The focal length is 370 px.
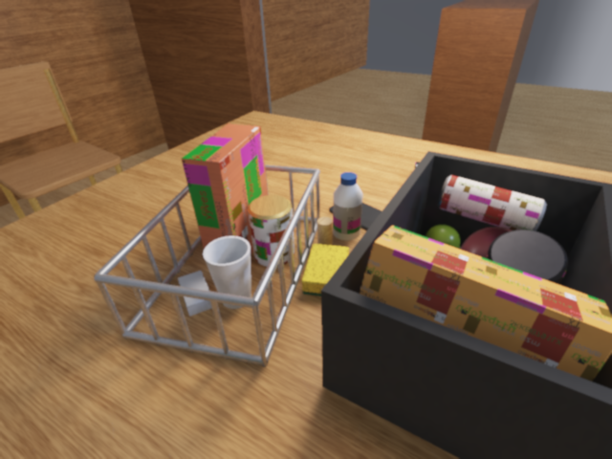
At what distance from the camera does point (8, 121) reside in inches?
65.80

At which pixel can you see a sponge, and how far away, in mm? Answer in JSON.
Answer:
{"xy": [321, 267], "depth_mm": 602}

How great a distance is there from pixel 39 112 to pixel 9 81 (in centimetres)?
16.5

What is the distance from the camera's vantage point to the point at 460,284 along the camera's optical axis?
32.9 centimetres

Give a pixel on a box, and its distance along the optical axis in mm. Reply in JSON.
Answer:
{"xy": [226, 181], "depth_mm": 549}

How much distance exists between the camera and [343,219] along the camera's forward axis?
0.68 m

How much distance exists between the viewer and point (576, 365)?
301mm

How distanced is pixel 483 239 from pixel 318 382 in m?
0.32

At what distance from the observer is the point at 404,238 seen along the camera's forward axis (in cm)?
38.2

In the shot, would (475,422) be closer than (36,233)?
Yes

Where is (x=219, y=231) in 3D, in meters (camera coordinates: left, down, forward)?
(0.143, 0.004, 0.602)

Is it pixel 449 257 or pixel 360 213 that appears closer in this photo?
pixel 449 257

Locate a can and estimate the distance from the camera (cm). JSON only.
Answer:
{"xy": [491, 205], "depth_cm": 51.2}

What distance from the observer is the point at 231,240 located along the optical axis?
1.849 ft

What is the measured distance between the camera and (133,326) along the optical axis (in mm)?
540

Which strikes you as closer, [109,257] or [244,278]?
[244,278]

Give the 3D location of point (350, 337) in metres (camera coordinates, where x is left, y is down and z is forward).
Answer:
(-0.046, 0.111, 0.378)

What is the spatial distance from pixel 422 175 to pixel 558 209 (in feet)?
0.69

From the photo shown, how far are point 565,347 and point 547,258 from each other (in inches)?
6.50

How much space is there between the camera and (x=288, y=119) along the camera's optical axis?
1295 millimetres
